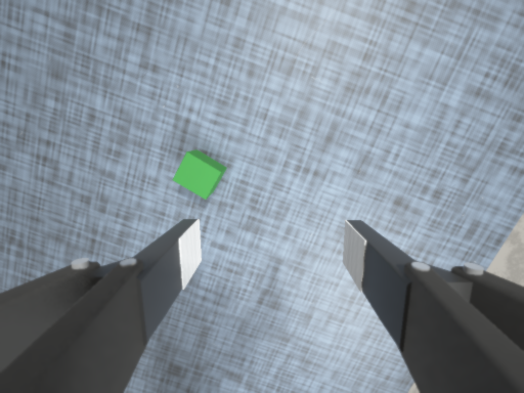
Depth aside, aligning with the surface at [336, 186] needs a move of 7.5 cm right and 0.2 cm up.
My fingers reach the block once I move 7.4 cm left, 2.1 cm up and 13.2 cm forward.
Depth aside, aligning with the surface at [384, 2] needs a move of 11.0 cm right and 18.7 cm up.
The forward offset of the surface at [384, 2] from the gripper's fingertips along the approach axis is 16.0 cm.
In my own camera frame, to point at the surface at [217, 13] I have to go up.
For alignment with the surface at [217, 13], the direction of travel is left.
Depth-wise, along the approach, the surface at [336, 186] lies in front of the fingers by 16.7 cm.
